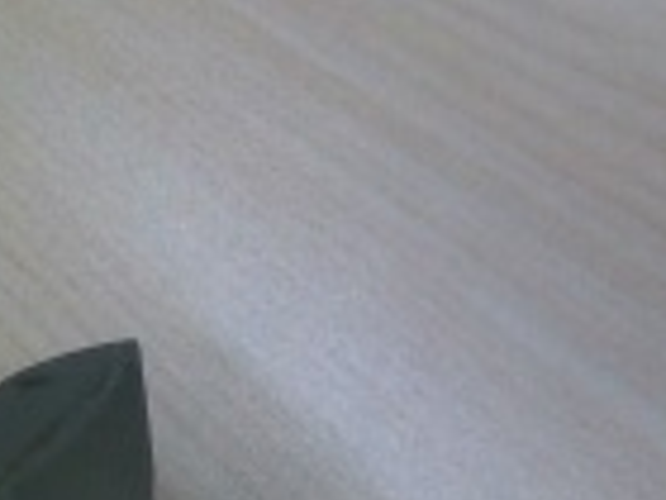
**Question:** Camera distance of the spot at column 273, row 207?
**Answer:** 12.5 centimeters

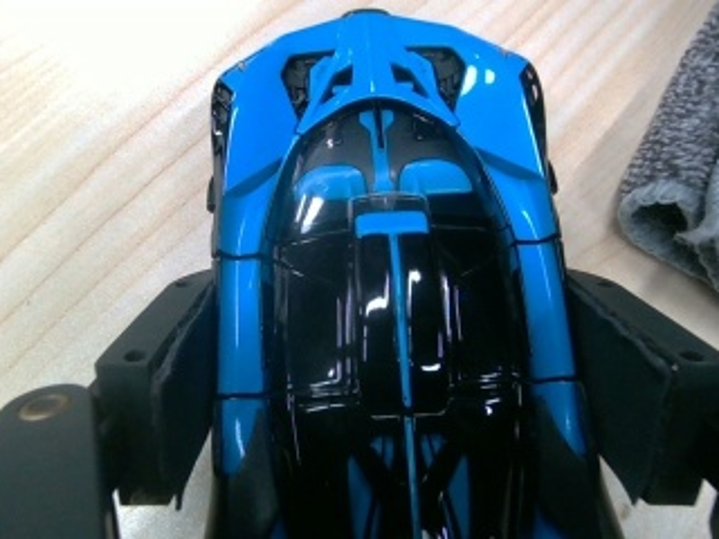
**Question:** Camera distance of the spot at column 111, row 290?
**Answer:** 11.0 centimeters

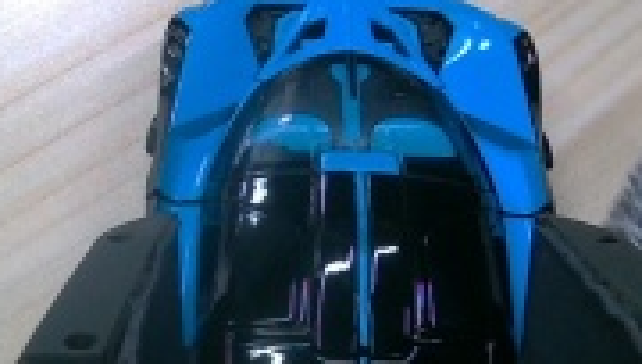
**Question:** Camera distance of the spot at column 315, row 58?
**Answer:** 12.7 centimeters

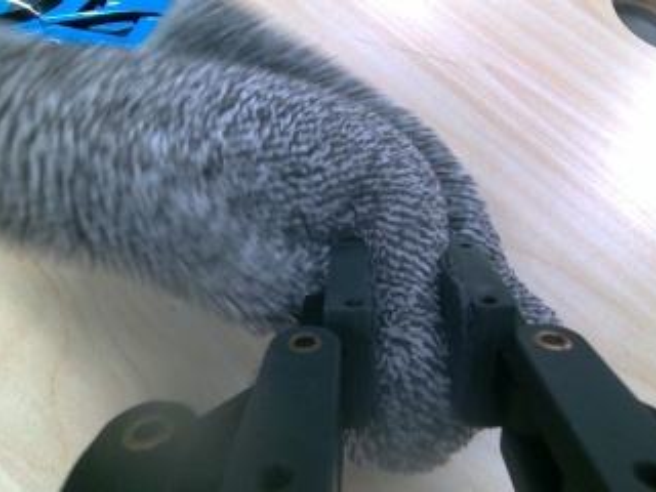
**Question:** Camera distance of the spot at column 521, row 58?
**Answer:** 17.4 centimeters

